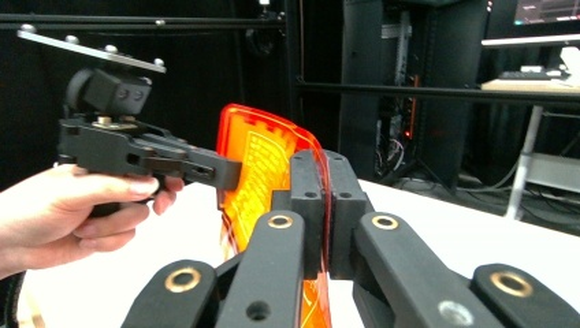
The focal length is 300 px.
the depth at point 553,212? [feet] A rough figure will do.

roughly 5 ft

the depth at point 461,23? [feet] A rough figure will do.

roughly 5 ft

the depth at point 183,38? [feet] A rough figure will do.

roughly 4 ft

the depth at point 171,84? [feet] A rough figure will do.

roughly 4 ft

Is point 219,163 nearer the camera than point 302,235 is? (Y/N)

N

does point 456,212 sit further than 1.1 ft away from the lens
(Y/N)

Y

